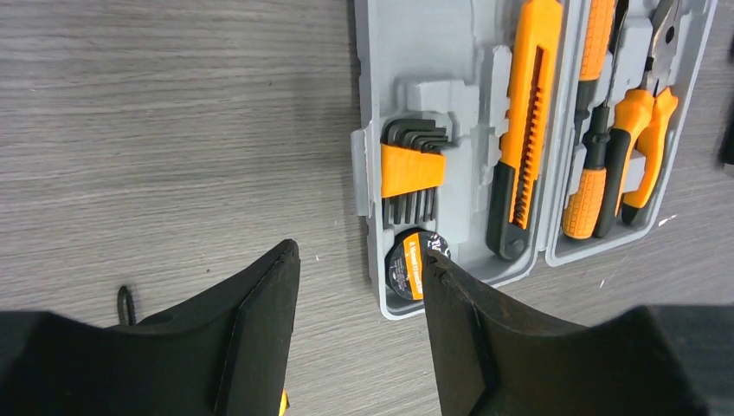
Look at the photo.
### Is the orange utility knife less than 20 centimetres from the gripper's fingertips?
Yes.

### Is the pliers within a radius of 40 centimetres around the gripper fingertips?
Yes.

